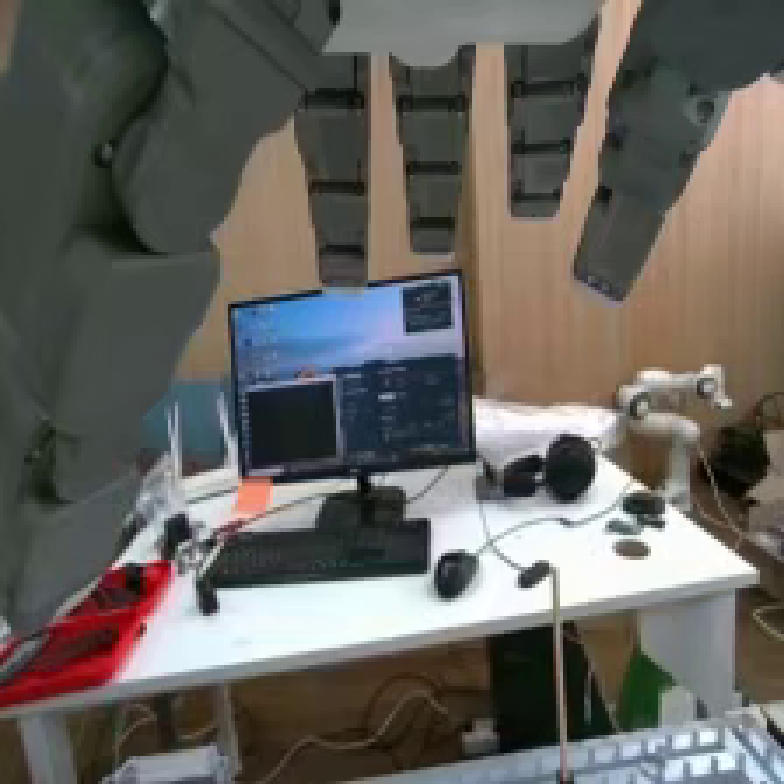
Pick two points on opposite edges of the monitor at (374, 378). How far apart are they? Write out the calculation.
Physical size ≈ 53.4 cm
Opposite edges: (237, 390), (467, 370)
Size in the image = √((467 − 237)² + (390 − 370)²) = 231 px
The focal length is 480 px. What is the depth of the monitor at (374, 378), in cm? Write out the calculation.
Depth = focal length × physical size ÷ size in the image = 480 × 53.4 ÷ 231 = 111.0 cm
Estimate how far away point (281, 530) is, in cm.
110.6
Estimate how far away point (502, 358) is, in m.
2.718
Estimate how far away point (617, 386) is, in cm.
279.2
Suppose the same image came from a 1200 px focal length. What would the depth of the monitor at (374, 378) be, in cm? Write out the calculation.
Depth = focal length × physical size ÷ size in the image = 1200 × 53.4 ÷ 231 = 277.4 cm
